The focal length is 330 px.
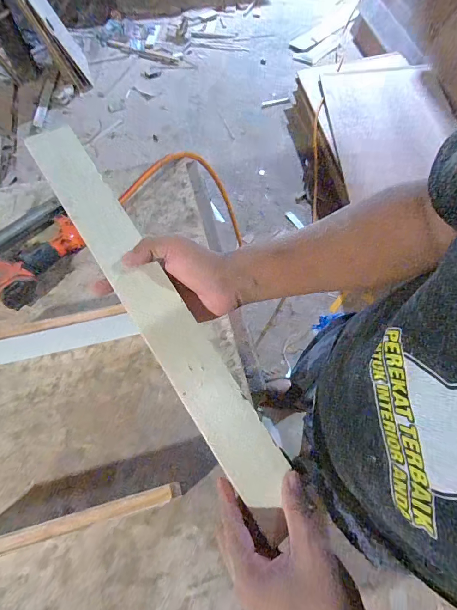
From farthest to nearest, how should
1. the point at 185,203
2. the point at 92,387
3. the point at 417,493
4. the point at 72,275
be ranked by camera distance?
the point at 185,203
the point at 72,275
the point at 92,387
the point at 417,493

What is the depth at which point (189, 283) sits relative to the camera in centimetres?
37.1

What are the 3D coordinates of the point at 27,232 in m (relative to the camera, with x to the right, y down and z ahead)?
(-0.393, -0.142, 0.654)

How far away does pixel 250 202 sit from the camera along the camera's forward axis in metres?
1.833

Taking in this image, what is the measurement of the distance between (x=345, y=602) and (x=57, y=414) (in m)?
0.441

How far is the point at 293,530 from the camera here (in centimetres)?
28.5

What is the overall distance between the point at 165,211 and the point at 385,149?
4.594 ft

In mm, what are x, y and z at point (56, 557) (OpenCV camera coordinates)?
(-228, 333, 443)

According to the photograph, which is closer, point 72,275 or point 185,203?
point 72,275

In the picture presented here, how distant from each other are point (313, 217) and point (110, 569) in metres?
1.761

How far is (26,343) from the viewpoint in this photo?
0.567 m

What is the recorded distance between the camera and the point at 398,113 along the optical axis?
5.534ft

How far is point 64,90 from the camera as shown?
1995 mm

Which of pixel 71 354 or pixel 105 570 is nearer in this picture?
pixel 105 570

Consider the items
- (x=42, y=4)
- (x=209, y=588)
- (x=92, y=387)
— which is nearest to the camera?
(x=209, y=588)

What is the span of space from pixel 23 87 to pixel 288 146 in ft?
5.553

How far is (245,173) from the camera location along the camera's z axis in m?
1.930

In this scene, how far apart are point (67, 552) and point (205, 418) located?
30.8 centimetres

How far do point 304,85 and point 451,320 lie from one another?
235.7 cm

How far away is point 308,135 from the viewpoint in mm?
2046

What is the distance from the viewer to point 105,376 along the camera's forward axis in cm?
55.0

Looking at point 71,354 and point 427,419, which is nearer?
point 427,419

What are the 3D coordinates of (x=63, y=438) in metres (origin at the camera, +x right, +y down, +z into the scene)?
(-0.247, 0.200, 0.500)
